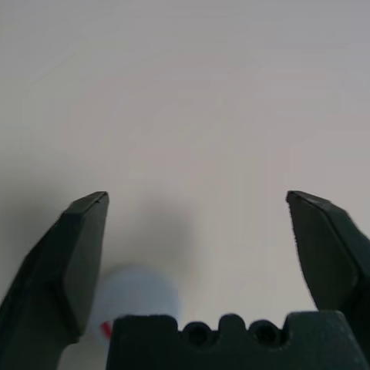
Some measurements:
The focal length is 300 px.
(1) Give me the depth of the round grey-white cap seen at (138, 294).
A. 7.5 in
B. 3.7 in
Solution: A.
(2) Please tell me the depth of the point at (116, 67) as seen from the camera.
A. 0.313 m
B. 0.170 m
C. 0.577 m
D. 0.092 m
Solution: A.
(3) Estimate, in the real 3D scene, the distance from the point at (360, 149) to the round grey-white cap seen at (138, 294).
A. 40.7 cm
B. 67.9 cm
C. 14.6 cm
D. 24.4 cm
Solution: D.
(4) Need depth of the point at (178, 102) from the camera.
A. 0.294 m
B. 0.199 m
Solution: A.
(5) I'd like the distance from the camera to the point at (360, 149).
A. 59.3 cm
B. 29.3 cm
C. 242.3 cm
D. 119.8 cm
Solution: B.
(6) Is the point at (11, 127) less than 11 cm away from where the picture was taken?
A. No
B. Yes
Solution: A.
